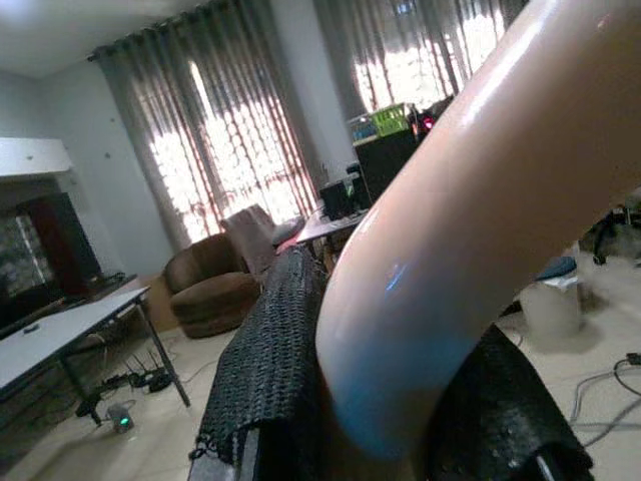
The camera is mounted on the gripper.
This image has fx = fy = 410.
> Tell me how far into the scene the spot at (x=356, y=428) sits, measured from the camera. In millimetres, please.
Looks like 61 millimetres.
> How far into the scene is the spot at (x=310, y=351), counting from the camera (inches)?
2.5 inches, roughly.
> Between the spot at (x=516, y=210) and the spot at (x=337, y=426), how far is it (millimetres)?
Just about 43 millimetres.
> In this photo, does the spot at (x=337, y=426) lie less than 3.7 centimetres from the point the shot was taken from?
no
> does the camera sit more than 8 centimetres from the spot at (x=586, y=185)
no
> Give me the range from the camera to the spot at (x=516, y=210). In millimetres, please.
Roughly 62 millimetres from the viewpoint.
